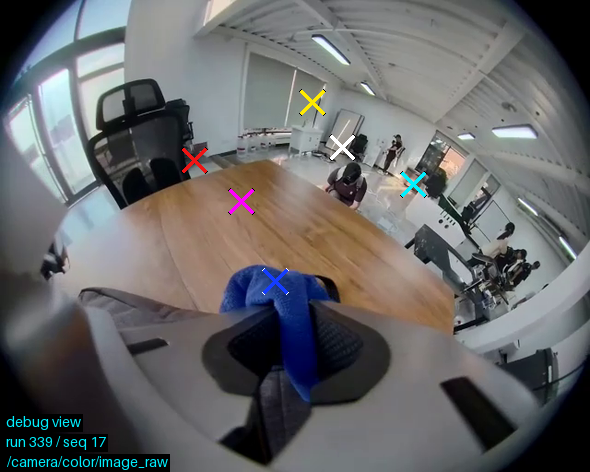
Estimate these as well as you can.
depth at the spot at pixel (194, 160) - 2.27 meters
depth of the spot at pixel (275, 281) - 0.08 meters
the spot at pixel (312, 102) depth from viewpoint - 3.79 meters
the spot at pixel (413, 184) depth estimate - 3.92 meters
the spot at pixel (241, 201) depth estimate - 0.39 meters
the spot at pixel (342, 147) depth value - 4.85 meters
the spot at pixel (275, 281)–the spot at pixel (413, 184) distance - 5.91 meters
